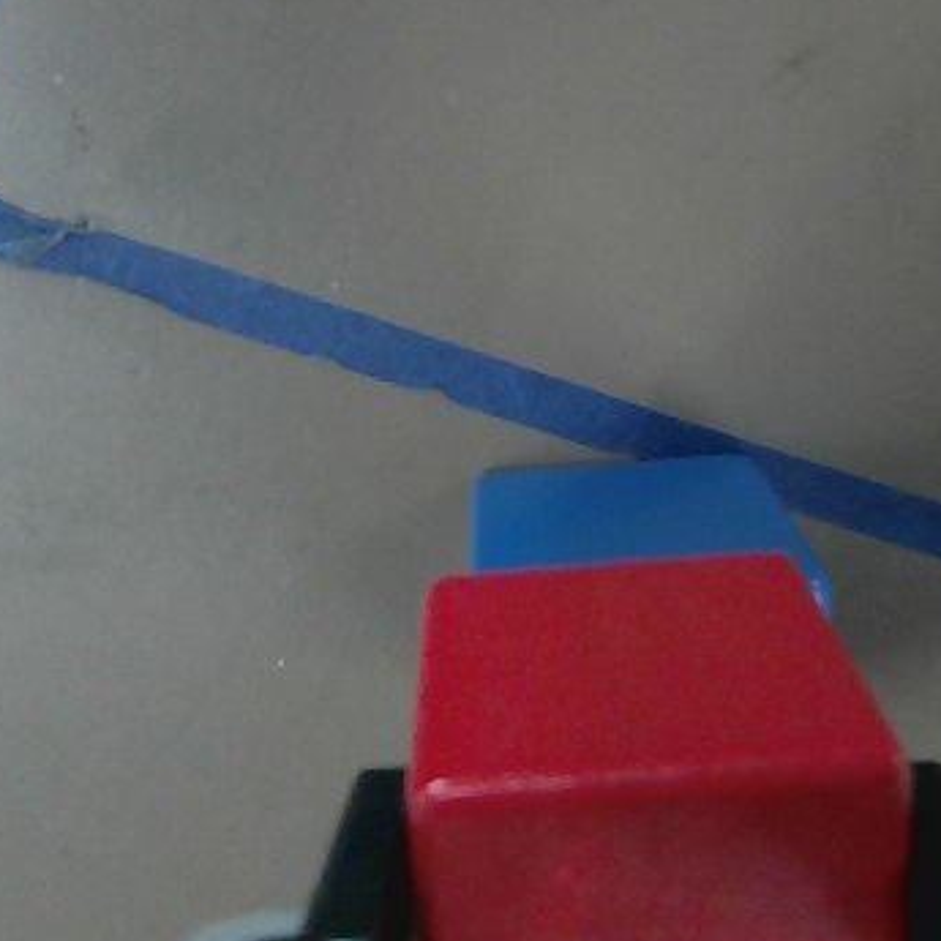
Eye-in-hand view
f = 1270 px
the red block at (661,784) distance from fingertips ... 4 centimeters.
